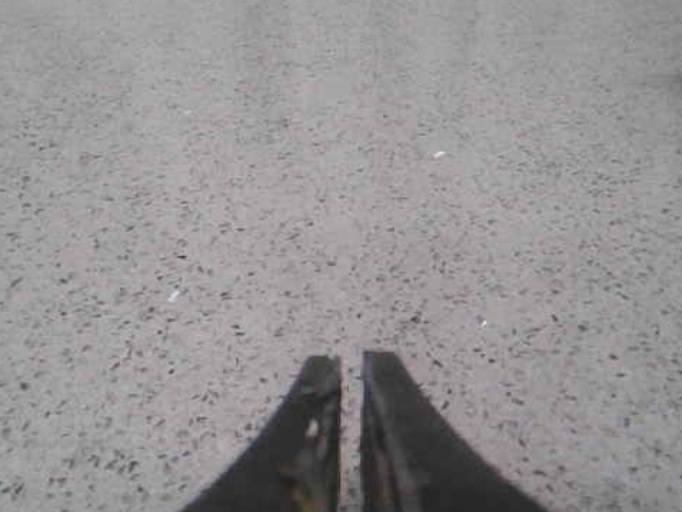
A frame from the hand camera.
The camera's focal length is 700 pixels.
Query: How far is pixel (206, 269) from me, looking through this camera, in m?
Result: 0.214m
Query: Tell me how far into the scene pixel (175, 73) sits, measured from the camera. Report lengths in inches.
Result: 13.1in
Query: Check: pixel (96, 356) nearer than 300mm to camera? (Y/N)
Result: Y
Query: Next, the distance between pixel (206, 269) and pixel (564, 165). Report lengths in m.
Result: 0.138m
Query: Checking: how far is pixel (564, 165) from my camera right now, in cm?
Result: 26.1cm
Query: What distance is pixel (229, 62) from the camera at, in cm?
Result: 34.4cm
